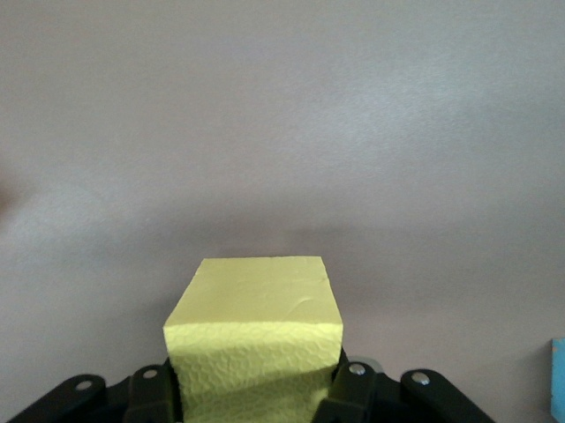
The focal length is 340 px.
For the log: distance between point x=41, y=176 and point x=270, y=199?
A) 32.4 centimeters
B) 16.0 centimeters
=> B
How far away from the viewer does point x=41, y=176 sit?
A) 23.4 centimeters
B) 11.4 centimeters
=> A
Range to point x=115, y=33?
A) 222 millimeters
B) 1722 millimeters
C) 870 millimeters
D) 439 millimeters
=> A
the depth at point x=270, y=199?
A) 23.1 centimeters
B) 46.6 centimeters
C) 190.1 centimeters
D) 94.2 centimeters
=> A
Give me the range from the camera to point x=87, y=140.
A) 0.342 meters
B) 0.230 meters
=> B
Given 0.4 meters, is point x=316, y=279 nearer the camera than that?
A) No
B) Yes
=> B
